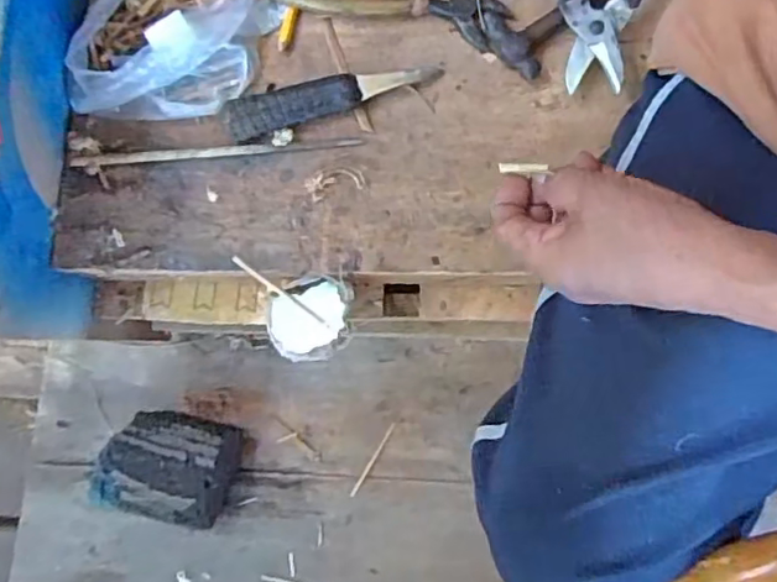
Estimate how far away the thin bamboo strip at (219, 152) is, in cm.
45.0
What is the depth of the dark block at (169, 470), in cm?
66.2
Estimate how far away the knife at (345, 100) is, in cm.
46.0
